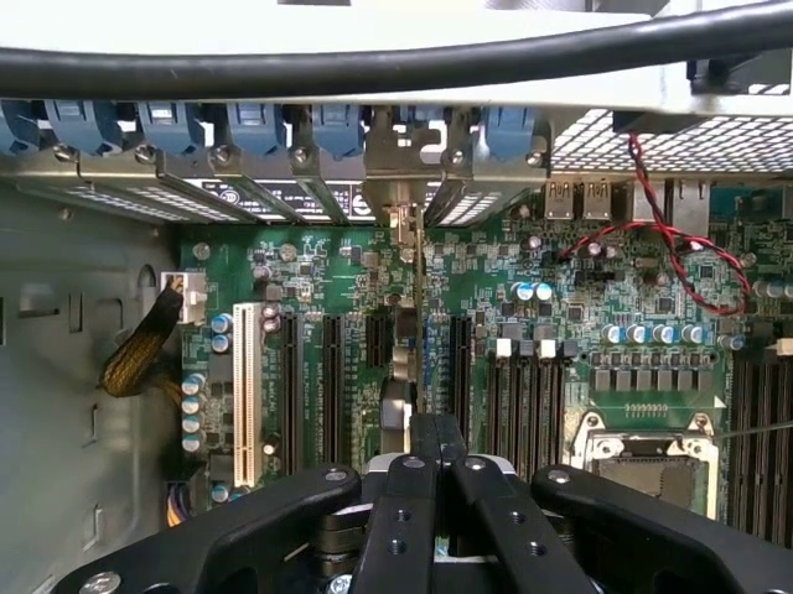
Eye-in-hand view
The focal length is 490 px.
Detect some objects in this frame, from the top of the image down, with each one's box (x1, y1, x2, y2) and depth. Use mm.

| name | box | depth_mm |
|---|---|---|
| blue plastic clip | [45, 100, 123, 156] | 112 |
| blue plastic clip | [139, 101, 204, 156] | 113 |
| blue plastic clip | [227, 103, 286, 156] | 114 |
| blue plastic clip | [312, 104, 364, 160] | 114 |
| blue plastic clip | [399, 105, 444, 124] | 122 |
| blue plastic clip | [482, 108, 534, 161] | 115 |
| green motherboard | [181, 213, 793, 516] | 223 |
| white expansion slot | [232, 303, 263, 488] | 224 |
| black memory slot | [279, 313, 304, 475] | 235 |
| black memory slot | [322, 314, 346, 463] | 232 |
| black memory slot | [449, 316, 472, 444] | 231 |
| black memory slot | [487, 353, 503, 455] | 239 |
| black memory slot | [507, 355, 528, 479] | 240 |
| black memory slot | [727, 358, 753, 531] | 240 |
| black memory slot | [525, 360, 546, 480] | 240 |
| black memory slot | [543, 361, 565, 465] | 237 |

